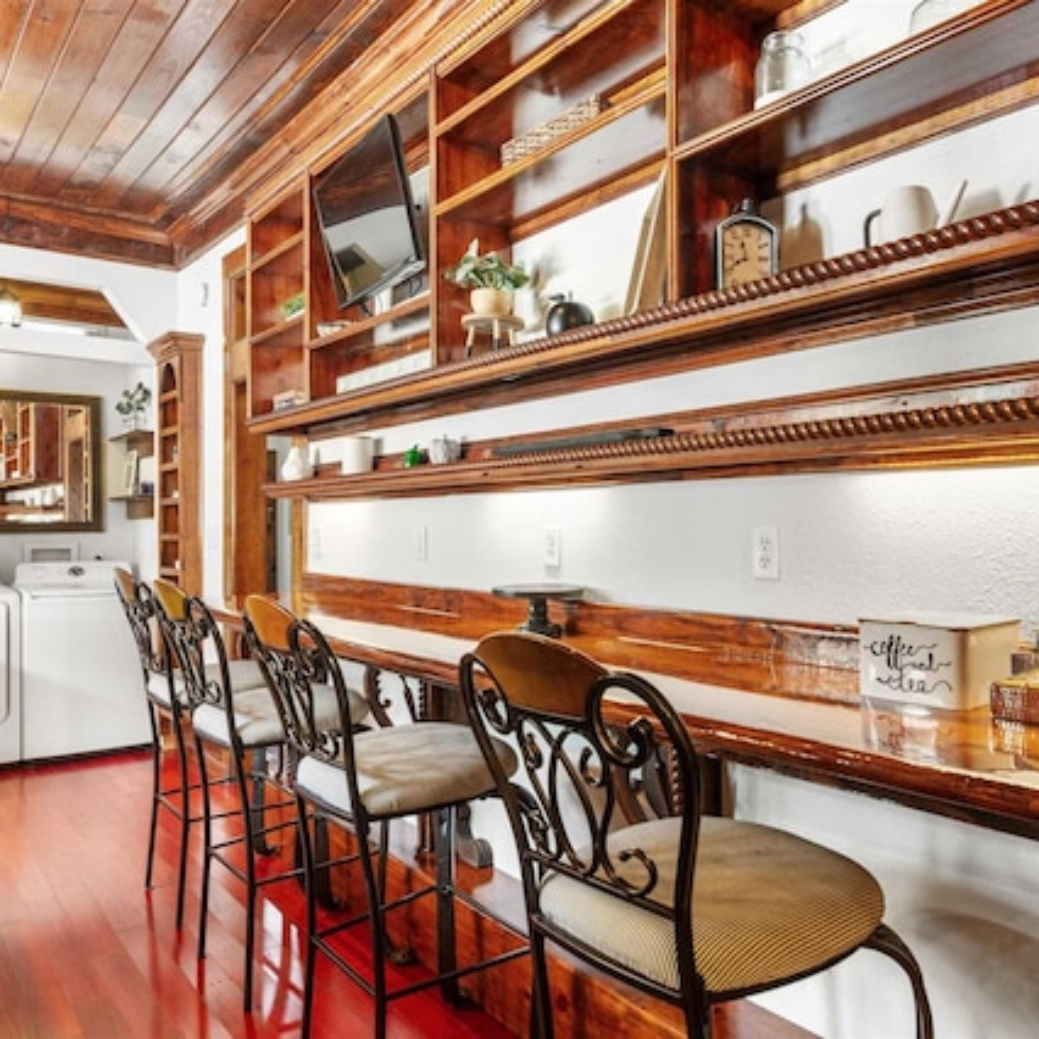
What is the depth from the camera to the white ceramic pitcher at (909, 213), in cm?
161.6
